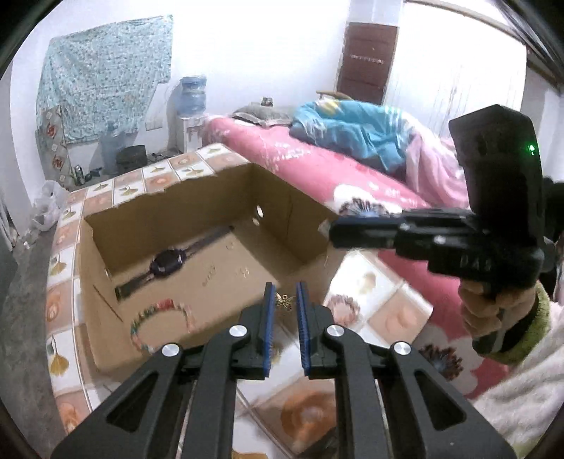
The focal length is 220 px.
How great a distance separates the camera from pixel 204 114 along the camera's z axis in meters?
1.720

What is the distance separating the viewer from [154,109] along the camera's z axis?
1.458 meters

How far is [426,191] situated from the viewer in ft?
1.784

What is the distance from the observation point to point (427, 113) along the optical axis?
5.653 ft

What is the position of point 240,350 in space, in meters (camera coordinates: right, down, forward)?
(-0.015, 0.039, 0.068)

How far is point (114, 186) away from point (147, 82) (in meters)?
1.610

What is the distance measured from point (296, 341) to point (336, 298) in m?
0.092

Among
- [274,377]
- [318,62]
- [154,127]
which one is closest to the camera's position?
[274,377]

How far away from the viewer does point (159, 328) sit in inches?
8.98

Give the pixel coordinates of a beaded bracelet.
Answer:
(160, 318)

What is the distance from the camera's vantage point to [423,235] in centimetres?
9.7

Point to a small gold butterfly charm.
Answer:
[286, 301]

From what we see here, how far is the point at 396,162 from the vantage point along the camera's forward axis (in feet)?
2.018

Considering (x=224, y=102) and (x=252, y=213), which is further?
(x=224, y=102)

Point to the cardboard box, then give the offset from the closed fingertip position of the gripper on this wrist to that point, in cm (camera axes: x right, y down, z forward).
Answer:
(197,272), offset (-12.6, 1.6, 17.2)

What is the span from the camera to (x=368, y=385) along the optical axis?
47 mm

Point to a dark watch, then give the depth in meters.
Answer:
[167, 263], 0.287 meters

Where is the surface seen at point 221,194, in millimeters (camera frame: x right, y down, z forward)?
(-102, -73, 348)

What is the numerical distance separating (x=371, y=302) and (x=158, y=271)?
0.323 metres

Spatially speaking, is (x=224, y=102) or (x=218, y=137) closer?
(x=218, y=137)

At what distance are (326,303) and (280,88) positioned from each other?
8.232 feet
